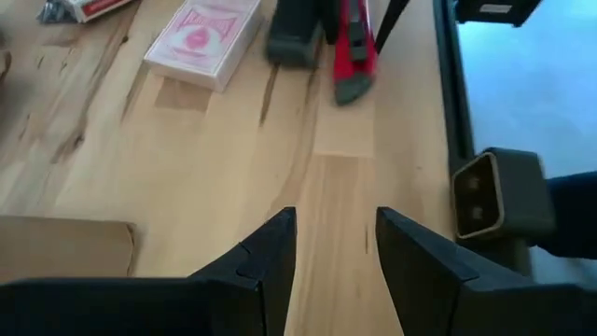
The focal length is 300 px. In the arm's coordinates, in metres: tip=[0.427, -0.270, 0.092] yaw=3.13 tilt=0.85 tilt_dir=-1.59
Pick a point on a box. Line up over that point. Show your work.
Box: pixel (198, 50)
Spot straight below the gripper: (316, 272)
Gap right in the picture ≈ -0.098 m
Gap up in the picture ≈ 0.178 m
Picture right, in the arm's axes = (cos(yaw), sin(yaw)) = (cos(3.13), sin(3.13)) = (-1.000, 0.012)
Picture up, in the arm's axes = (-sin(yaw), cos(yaw)) = (-0.012, -1.000)
Move = gap right × picture right + gap up × picture up = -0.098 × (-1.000, 0.012) + 0.178 × (-0.012, -1.000) = (0.096, -0.179) m
New position = tip + move = (0.427, -0.270) + (0.096, -0.179) = (0.523, -0.449) m
Distance to move = √(0.096² + (-0.179)²) = 0.203 m
Already lined up (within 0.02 m)? 0.203 ≥ 0.02, so no
